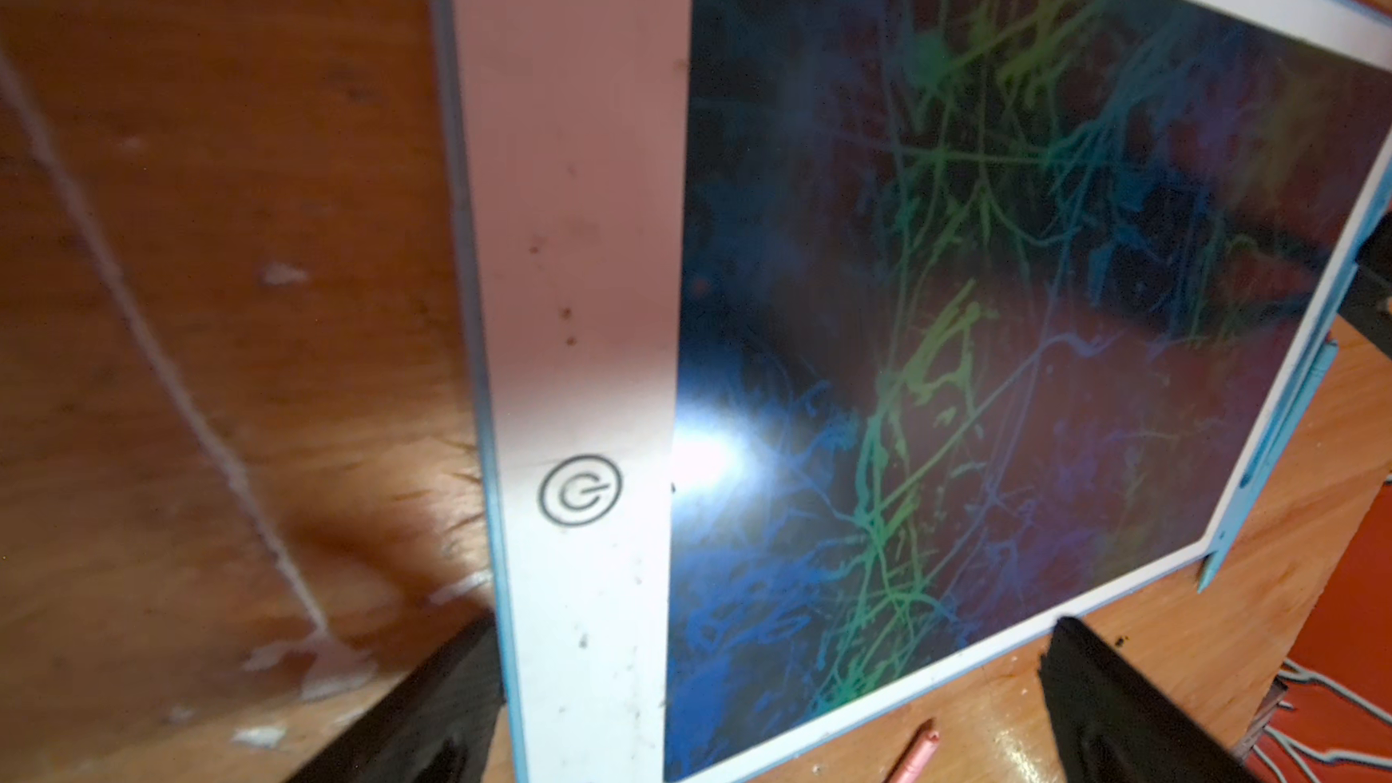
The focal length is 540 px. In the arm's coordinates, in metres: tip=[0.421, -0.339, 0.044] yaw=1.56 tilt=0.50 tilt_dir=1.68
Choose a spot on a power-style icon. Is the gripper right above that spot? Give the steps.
Power-style icon: pixel (584, 482)
Where the gripper would land: (726, 573)
Offset right in the image ≈ -0.024 m
Offset up in the image ≈ 0.029 m
Image right, in the arm's axes = (cos(yaw), sin(yaw)) = (cos(1.56), sin(1.56)) = (0.011, 1.000)
Image up, in the arm's axes = (-sin(yaw), cos(yaw)) = (-1.000, 0.011)
Move = offset right × image right + offset up × image up = -0.024 × (0.011, 1.000) + 0.029 × (-1.000, 0.011) = (-0.029, -0.024) m
Target = tip + move = (0.421, -0.339) + (-0.029, -0.024) = (0.392, -0.363) m
Distance to move = √((-0.029)² + (-0.024)²) = 0.038 m
Lined up (within 0.02 m)? 0.038 ≥ 0.02, so no
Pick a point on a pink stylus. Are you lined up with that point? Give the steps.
Pink stylus: pixel (925, 742)
Where the gripper would land: (726, 573)
Offset right in the image ≈ 0.067 m
Offset up in the image ≈ -0.101 m
Image right, in the arm's axes = (cos(yaw), sin(yaw)) = (cos(1.56), sin(1.56)) = (0.011, 1.000)
Image up, in the arm's axes = (-sin(yaw), cos(yaw)) = (-1.000, 0.011)
Move = offset right × image right + offset up × image up = 0.067 × (0.011, 1.000) + (-0.101) × (-1.000, 0.011) = (0.102, 0.066) m
Target = tip + move = (0.421, -0.339) + (0.102, 0.066) = (0.523, -0.273) m
Distance to move = √(0.102² + 0.066²) = 0.121 m
Lined up (within 0.02 m)? 0.121 ≥ 0.02, so no
